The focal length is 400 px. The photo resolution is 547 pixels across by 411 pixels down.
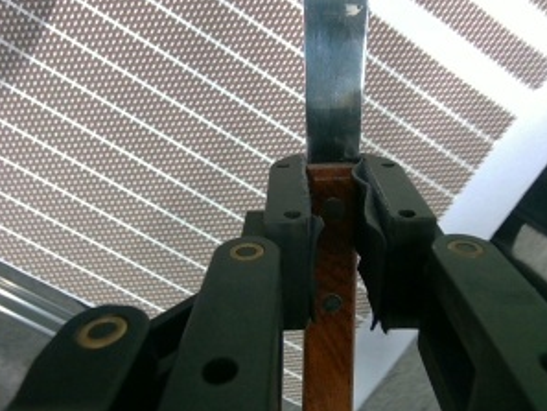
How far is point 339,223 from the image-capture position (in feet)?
0.34

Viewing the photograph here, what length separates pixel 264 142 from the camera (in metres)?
0.15

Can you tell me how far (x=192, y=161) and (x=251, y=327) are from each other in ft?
0.33

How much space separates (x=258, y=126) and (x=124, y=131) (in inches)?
1.90

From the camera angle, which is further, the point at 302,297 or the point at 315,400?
the point at 315,400

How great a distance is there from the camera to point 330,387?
0.11m

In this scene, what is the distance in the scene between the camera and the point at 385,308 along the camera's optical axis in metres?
0.08

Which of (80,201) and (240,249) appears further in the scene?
(80,201)

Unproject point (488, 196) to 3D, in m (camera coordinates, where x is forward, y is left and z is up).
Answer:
(0.150, -0.084, 0.004)

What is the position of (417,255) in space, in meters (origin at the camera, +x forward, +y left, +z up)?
(0.080, -0.030, -0.010)

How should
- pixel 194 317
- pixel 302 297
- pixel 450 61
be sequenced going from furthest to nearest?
1. pixel 450 61
2. pixel 302 297
3. pixel 194 317

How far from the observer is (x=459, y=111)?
5.60 inches

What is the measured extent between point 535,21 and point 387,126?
0.06 m

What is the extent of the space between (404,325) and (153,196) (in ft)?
0.35

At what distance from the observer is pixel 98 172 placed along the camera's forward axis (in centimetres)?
15.2

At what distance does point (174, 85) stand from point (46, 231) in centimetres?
7.5

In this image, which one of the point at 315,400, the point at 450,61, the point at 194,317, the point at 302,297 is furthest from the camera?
the point at 450,61

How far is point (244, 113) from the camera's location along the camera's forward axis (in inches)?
5.72

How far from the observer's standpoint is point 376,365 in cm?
17.2

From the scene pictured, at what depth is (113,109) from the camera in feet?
0.48

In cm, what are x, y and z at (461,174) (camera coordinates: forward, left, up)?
(14.8, -7.2, 1.2)
